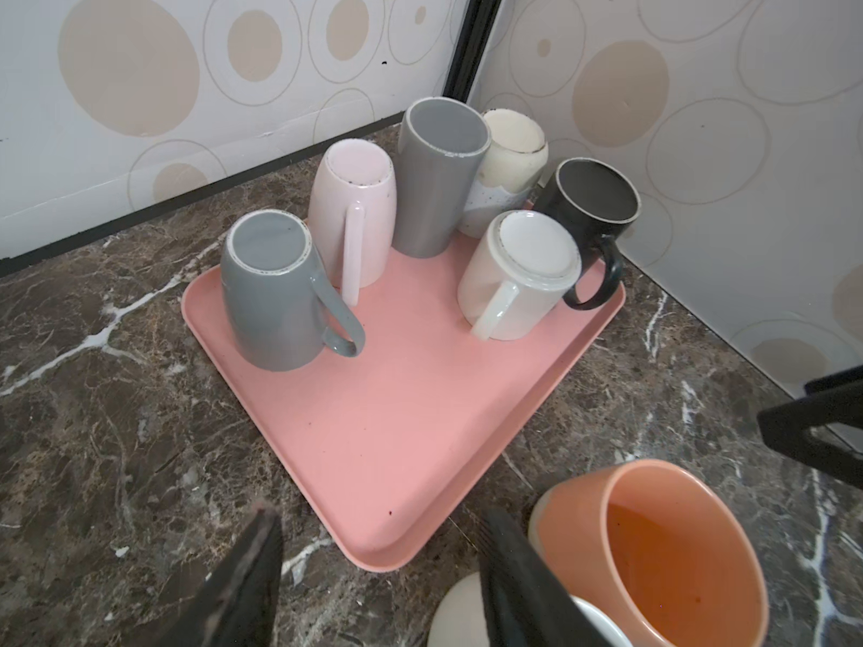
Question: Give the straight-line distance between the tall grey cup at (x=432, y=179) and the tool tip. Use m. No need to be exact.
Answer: The tall grey cup at (x=432, y=179) lies roughly 0.27 m from the fingertips.

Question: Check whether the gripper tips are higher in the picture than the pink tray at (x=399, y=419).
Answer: No.

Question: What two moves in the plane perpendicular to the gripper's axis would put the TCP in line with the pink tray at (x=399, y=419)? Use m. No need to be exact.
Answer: The sideways and vertical offset from the gripper's axis to the pink tray at (x=399, y=419) is 0.02 m right and 0.11 m down.

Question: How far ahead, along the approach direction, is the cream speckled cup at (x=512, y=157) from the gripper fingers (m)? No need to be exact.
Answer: Along where the gripper points, the separation between its tips and the cream speckled cup at (x=512, y=157) is 0.30 m.

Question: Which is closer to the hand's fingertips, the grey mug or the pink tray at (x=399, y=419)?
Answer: Out of the grey mug and the pink tray, the TCP is closer to the grey mug.

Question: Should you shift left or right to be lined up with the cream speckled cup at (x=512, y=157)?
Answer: The cream speckled cup at (x=512, y=157) is positioned to the gripper's right.

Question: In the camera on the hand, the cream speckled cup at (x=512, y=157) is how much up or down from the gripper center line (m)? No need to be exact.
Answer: In the wrist camera image, the vertical offset of the cream speckled cup at (x=512, y=157) from the gripper's pointing line is 0.07 m up.

